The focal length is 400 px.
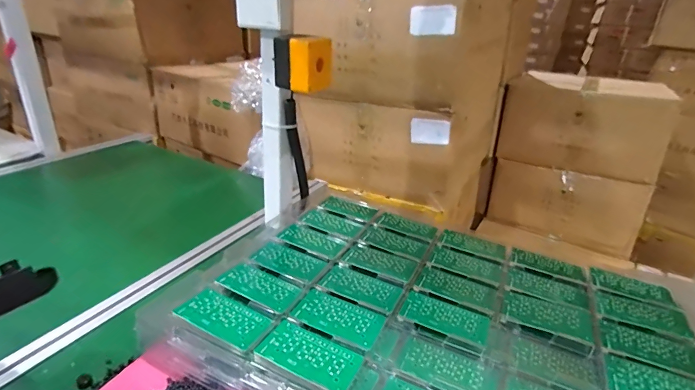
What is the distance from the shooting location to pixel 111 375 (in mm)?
465

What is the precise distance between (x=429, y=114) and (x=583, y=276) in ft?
1.79

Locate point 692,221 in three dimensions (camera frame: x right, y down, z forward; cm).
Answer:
(160.7, 12.6, 187.0)

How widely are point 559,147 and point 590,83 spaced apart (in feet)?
1.20

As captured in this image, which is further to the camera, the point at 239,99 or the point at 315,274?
the point at 239,99

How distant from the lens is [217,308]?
1.609 ft

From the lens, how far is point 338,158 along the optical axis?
4.031ft

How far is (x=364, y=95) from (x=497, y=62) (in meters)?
0.48

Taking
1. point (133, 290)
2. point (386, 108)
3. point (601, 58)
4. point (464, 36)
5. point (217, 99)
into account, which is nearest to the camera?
point (133, 290)

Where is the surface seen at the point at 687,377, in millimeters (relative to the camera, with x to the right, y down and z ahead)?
(373, 201, 441)

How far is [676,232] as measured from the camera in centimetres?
191.5

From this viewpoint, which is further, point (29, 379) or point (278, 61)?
point (278, 61)

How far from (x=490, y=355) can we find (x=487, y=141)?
1120 mm

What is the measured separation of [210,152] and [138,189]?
0.50m

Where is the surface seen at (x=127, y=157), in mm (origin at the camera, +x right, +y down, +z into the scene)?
(-566, -96, 1033)

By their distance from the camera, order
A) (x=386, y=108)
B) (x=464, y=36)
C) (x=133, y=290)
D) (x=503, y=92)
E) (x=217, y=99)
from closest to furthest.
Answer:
1. (x=133, y=290)
2. (x=464, y=36)
3. (x=386, y=108)
4. (x=217, y=99)
5. (x=503, y=92)

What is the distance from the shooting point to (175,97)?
1.38 metres

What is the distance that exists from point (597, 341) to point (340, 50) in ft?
2.80

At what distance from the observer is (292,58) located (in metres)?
0.59

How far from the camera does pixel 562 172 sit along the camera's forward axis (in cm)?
145.2

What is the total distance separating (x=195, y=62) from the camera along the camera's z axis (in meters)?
1.60

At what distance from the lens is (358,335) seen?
46.8 centimetres

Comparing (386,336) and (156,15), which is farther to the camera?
(156,15)
